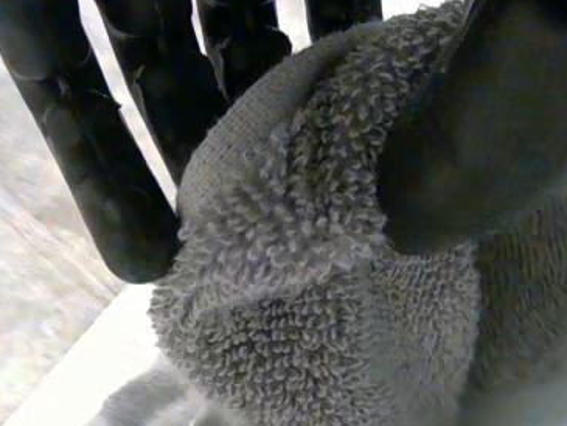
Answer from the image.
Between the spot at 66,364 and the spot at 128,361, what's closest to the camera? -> spot at 128,361
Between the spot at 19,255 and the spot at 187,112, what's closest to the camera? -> spot at 187,112
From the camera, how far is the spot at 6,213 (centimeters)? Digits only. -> 63.5
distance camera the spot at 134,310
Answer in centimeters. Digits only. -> 60.3
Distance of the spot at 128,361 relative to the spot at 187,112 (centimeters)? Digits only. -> 41.2
